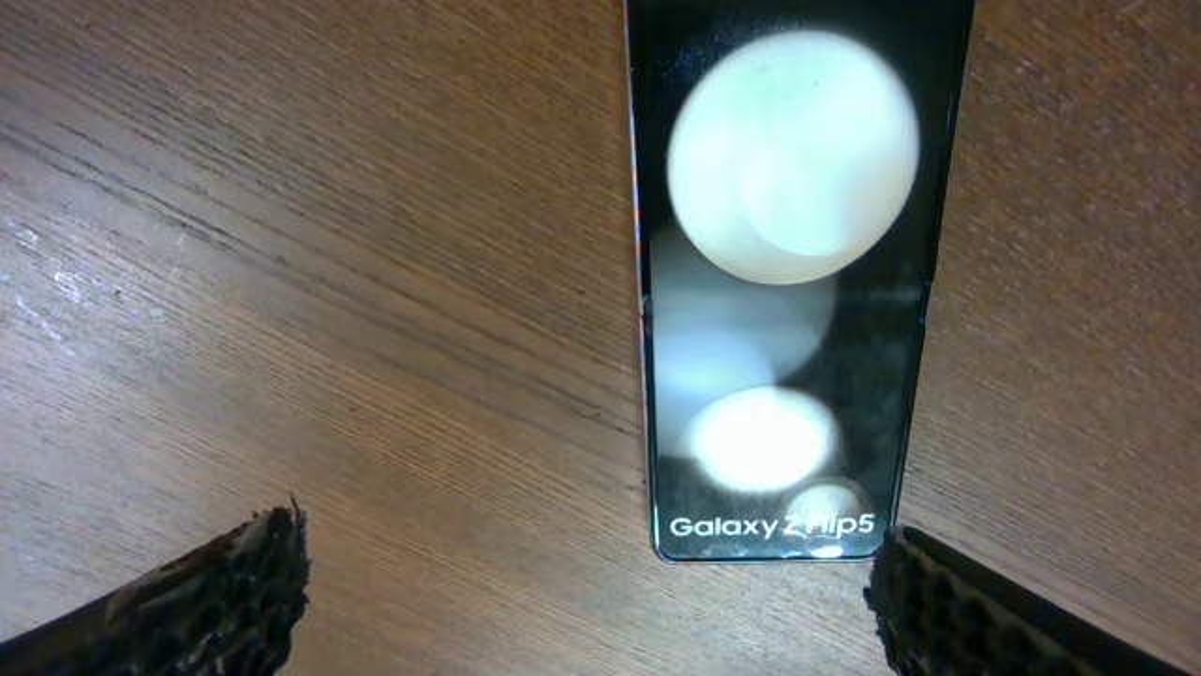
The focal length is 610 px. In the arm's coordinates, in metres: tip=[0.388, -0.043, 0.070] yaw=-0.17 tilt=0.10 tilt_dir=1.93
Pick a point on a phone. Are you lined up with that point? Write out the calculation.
Phone: pixel (794, 94)
Going straight down, the gripper lands at: (612, 356)
Error right in the picture ≈ 0.039 m
Error up in the picture ≈ 0.068 m
Picture right, in the arm's axes = (cos(yaw), sin(yaw)) = (cos(-0.17), sin(-0.17)) = (0.986, -0.169)
Picture up, in the arm's axes = (-sin(yaw), cos(yaw)) = (0.169, 0.986)
Move = error right * picture right + error up * picture up = 0.039 * (0.986, -0.169) + 0.068 * (0.169, 0.986) = (0.050, 0.060) m
Goal = tip + move = (0.388, -0.043) + (0.050, 0.060) = (0.438, 0.017) m
Distance to move = sqrt(0.050^2 + 0.060^2) = 0.078 m
Lined up (within 0.02 m)? 0.078 >= 0.02, so no
